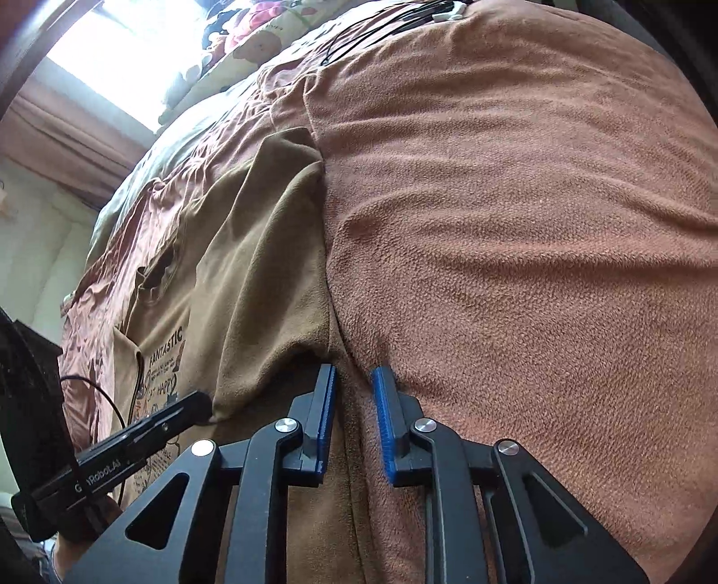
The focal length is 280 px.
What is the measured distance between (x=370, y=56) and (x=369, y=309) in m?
0.241

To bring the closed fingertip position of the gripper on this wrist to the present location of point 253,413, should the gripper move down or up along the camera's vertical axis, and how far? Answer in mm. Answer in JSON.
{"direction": "down", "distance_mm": 32}

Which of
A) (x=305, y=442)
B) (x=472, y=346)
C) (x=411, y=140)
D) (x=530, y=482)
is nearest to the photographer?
(x=530, y=482)

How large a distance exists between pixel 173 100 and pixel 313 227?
138.6 cm

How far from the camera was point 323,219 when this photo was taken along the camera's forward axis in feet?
0.599

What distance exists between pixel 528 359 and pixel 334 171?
176mm

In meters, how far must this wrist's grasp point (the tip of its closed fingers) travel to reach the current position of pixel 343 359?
0.013

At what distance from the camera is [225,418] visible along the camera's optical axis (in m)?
0.152

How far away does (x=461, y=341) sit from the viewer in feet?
0.378

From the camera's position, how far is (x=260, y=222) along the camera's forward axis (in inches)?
7.72

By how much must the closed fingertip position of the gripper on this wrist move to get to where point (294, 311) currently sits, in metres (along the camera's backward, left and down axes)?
(-0.025, 0.035, -0.029)

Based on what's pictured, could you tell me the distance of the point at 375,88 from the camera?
189mm

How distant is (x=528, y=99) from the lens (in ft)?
0.428

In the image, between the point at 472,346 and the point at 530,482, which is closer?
the point at 530,482

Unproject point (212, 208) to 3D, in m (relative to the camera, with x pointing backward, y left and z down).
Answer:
(-0.252, 0.146, -0.091)

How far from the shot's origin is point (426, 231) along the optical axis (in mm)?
142

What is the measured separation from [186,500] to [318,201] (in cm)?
18.1

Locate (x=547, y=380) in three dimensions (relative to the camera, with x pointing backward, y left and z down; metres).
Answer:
(-0.086, -0.073, 0.031)

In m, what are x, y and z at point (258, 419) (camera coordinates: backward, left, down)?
(-0.149, 0.057, 0.071)

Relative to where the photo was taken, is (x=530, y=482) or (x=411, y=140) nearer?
(x=530, y=482)

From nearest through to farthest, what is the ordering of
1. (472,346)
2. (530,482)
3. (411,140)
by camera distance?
(530,482) < (472,346) < (411,140)

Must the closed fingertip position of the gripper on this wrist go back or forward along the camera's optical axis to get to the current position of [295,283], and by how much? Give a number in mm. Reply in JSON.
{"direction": "forward", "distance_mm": 34}

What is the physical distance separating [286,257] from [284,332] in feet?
0.152

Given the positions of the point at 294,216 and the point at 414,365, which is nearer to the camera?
the point at 414,365

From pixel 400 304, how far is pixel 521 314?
0.189 feet

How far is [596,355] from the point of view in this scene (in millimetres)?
76

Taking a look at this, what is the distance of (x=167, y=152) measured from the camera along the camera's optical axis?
59.2 cm
